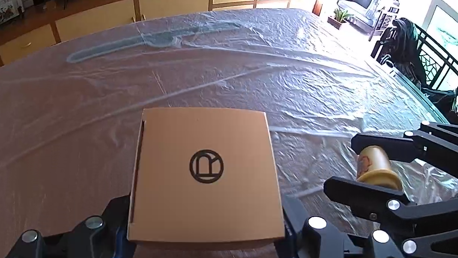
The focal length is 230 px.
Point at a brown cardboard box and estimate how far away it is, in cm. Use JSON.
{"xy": [206, 175], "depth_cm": 7.8}
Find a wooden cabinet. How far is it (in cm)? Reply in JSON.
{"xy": [169, 3], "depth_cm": 145.2}
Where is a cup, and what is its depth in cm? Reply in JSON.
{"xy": [377, 168], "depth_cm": 11.1}
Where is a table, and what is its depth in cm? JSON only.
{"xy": [94, 123], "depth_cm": 20.0}
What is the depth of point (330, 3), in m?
2.15
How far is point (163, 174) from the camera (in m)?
0.08
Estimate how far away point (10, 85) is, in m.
0.23
